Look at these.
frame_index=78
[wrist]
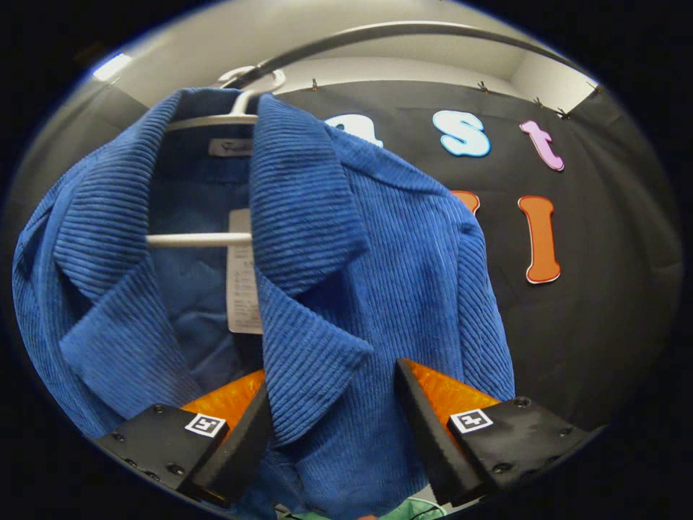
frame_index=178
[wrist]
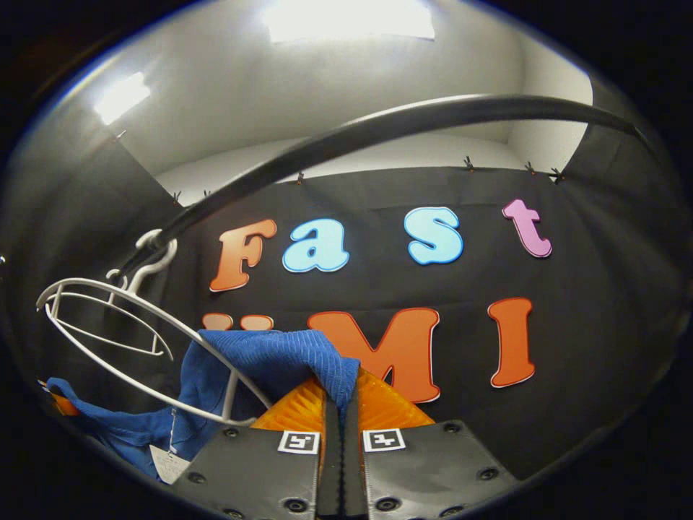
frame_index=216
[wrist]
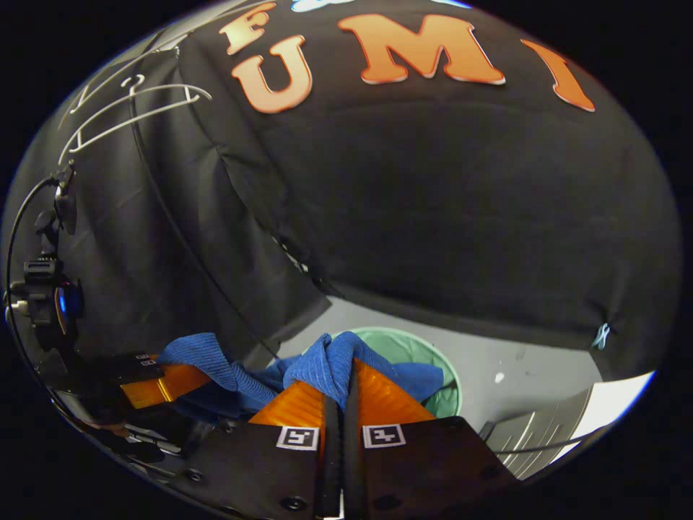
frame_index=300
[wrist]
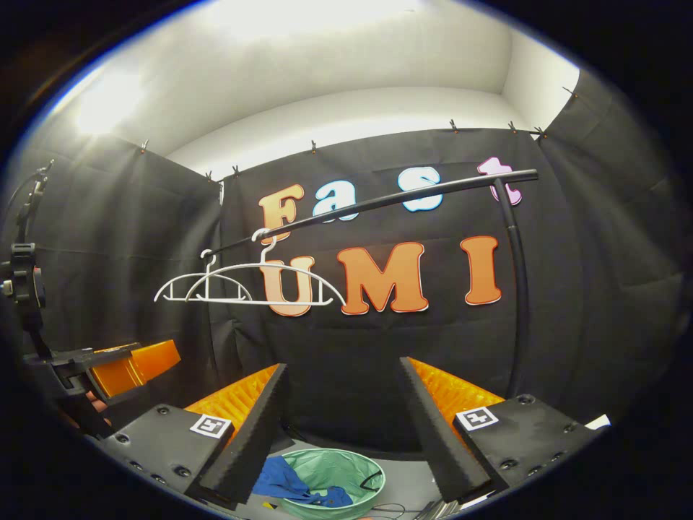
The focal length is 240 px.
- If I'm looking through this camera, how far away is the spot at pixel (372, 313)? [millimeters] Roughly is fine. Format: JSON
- {"estimate_mm": 982}
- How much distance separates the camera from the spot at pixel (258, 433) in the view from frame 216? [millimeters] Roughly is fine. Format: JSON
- {"estimate_mm": 59}
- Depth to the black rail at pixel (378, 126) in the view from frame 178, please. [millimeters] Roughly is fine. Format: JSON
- {"estimate_mm": 106}
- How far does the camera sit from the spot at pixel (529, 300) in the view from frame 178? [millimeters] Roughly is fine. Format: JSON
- {"estimate_mm": 549}
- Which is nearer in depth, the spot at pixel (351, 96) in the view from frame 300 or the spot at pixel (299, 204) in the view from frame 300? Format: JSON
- {"estimate": "spot at pixel (299, 204) in the view from frame 300"}
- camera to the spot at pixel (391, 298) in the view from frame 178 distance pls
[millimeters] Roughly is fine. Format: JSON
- {"estimate_mm": 644}
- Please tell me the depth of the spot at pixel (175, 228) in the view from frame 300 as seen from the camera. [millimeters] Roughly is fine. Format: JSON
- {"estimate_mm": 986}
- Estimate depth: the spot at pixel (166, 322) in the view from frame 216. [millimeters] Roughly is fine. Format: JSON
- {"estimate_mm": 734}
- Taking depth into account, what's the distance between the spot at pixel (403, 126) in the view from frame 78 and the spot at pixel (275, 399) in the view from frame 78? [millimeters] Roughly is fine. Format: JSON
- {"estimate_mm": 856}
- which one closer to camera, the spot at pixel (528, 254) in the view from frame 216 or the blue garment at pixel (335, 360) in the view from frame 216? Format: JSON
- {"estimate": "blue garment at pixel (335, 360) in the view from frame 216"}
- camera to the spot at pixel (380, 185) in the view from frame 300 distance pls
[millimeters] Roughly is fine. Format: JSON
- {"estimate_mm": 1054}
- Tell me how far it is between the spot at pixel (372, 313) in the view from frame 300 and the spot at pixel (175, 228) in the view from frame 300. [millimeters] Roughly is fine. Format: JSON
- {"estimate_mm": 1132}
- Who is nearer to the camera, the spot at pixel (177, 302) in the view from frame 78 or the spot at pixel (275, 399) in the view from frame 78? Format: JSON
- {"estimate": "spot at pixel (275, 399) in the view from frame 78"}
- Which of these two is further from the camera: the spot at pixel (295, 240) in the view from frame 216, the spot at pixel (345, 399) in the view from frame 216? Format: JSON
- {"estimate": "spot at pixel (295, 240) in the view from frame 216"}
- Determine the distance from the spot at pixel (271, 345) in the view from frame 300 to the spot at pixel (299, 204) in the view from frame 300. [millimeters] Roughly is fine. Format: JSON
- {"estimate_mm": 879}
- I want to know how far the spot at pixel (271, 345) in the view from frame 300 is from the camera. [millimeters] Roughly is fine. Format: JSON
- {"estimate_mm": 1129}
